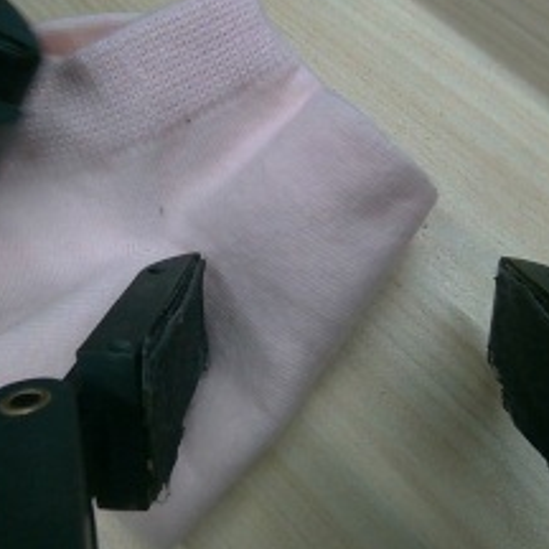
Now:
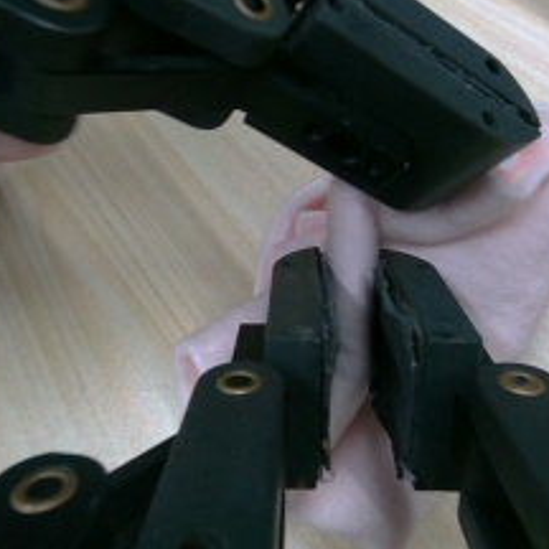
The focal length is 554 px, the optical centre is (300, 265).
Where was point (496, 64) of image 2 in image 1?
moved
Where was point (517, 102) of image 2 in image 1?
moved
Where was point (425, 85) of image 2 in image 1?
moved
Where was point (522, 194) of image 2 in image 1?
moved
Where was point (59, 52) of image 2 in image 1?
moved
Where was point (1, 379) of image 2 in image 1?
out of view
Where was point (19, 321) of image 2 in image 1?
out of view
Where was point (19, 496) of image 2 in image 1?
on the gripper
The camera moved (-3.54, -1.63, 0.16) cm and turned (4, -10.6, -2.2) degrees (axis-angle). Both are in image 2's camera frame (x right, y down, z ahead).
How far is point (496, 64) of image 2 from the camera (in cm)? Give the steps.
Match in image 1: it moved, so can't triangulate
Depth ≈ 8.6 cm
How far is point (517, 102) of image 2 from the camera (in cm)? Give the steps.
Match in image 1: it moved, so can't triangulate
Depth ≈ 8.4 cm
